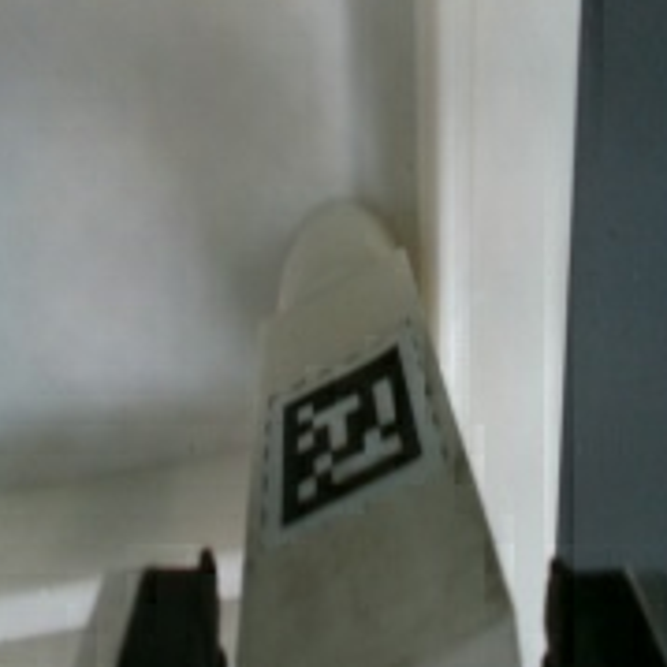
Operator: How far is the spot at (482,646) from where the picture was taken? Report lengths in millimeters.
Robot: 61 mm
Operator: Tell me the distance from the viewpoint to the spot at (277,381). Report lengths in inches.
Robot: 4.1 in
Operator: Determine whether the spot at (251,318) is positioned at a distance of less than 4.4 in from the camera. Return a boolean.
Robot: False
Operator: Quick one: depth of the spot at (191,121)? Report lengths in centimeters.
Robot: 13.7 cm
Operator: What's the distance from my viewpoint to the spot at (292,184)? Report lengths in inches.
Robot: 5.6 in
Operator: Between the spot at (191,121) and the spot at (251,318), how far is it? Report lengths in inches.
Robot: 1.2 in
